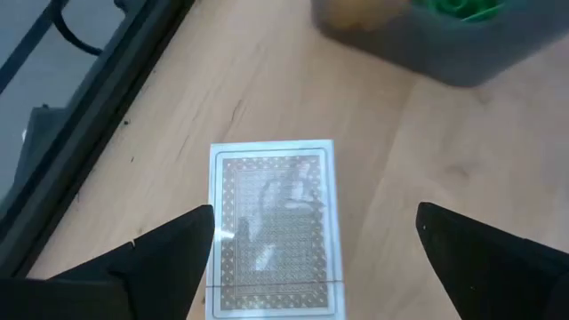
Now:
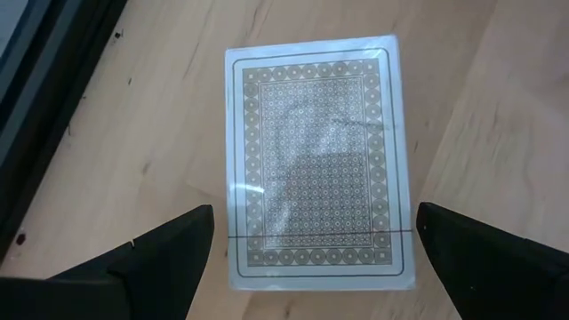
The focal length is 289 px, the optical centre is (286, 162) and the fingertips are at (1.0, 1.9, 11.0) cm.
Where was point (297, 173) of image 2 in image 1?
[260, 238]
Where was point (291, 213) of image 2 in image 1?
[254, 268]
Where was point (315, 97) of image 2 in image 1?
[275, 181]
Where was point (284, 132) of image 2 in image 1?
[251, 206]
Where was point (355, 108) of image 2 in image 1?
[302, 191]
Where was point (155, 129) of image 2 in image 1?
[150, 198]
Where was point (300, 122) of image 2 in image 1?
[264, 199]
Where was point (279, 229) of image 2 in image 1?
[245, 280]
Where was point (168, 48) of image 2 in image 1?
[165, 135]
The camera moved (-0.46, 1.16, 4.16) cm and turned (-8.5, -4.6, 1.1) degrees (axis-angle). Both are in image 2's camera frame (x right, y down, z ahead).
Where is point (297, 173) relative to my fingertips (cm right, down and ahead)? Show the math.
Same point in image 1: (260, 238)
Lens distortion: small
With the camera's turn undone = (260, 238) rotated by (8.5, 4.6, -1.1) degrees = (285, 194)
Shift in y = 194 - 173 = 21 px
Pixels from centre = 194 - 162 = 32 px
Depth = (focal length * move down - pixels from centre * move ahead) / shift = (289 * 1.16 - 32 * 4.16) / 21 = (335.24 - 133.12) / 21 = 202.12 / 21 = 9.6 cm
Right of the camera = (x - centre x) * depth / focal length = (297 - 286) * 9.6 / 289 = 0.4 cm
Down from the camera = (y - centre y) * depth / focal length = (173 - 162) * 9.6 / 289 = 0.4 cm
Offset = (right, down, depth) - fingertips = (0.4, 0.4, 9.6) - (1.0, 1.9, 11.0) = (-0.6, -1.5, -1.4) cm
Between the fingers? no
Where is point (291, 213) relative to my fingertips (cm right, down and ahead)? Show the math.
Same point in image 1: (254, 268)
Lens distortion: small
With the camera's turn undone = (254, 268) rotated by (8.5, 4.6, -1.1) degrees = (280, 221)
Shift in x = 280 - 291 = -11 px
Pixels from centre = 280 - 286 = -6 px
Depth = (focal length * move right - pixels from centre * move ahead) / shift = (289 * (-0.46) - (-6) * 4.16) / (-11) = (-132.94 - (-24.96)) / (-11) = -107.98 / (-11) = 9.8 cm
Right of the camera = (x - centre x) * depth / focal length = (291 - 286) * 9.8 / 289 = 0.2 cm
Down from the camera = (y - centre y) * depth / focal length = (213 - 162) * 9.8 / 289 = 1.7 cm
Offset = (right, down, depth) - fingertips = (0.2, 1.7, 9.8) - (1.0, 1.9, 11.0) = (-0.8, -0.2, -1.2) cm
Between the fingers? yes
